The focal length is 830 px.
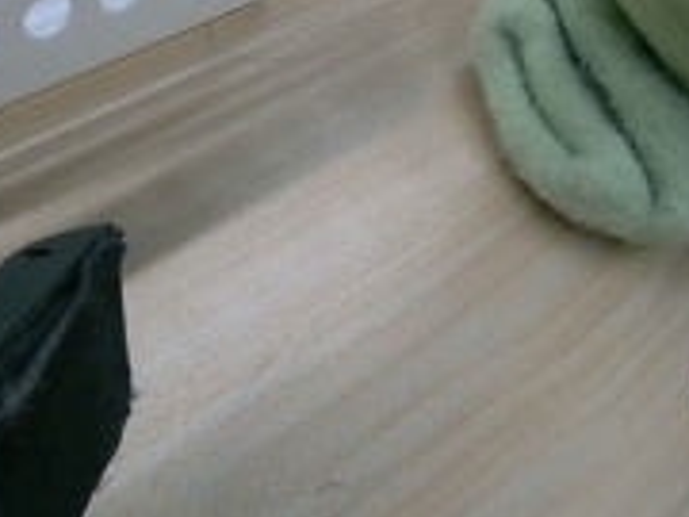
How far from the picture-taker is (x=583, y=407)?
0.15 meters

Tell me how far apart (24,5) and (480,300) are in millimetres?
97

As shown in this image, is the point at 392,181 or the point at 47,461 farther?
the point at 392,181

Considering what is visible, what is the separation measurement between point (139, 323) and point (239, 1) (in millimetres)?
79

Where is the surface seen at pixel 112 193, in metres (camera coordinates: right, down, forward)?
(-0.042, -0.012, 0.152)

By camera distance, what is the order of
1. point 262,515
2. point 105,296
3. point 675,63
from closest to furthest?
1. point 105,296
2. point 262,515
3. point 675,63

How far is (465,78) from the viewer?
0.19 m

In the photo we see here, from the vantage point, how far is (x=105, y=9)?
0.15m

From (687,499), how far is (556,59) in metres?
0.10

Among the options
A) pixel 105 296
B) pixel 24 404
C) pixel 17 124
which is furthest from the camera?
pixel 17 124

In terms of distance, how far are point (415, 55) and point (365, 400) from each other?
8.9cm

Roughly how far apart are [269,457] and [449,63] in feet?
0.35

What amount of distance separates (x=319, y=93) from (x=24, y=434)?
11.9 cm

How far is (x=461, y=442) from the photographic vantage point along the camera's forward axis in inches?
5.62

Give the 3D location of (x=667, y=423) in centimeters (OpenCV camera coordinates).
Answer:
(6.0, 3.0, 15.5)

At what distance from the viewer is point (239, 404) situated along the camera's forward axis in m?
0.14

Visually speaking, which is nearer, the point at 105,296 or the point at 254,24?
the point at 105,296

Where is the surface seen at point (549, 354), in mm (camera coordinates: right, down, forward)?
(39, 18, 157)

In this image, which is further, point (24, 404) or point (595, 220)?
point (595, 220)

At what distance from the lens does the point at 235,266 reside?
0.15 meters

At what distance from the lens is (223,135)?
0.17 metres

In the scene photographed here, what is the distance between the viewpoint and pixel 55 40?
0.486 feet

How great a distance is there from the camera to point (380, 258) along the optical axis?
0.16 m
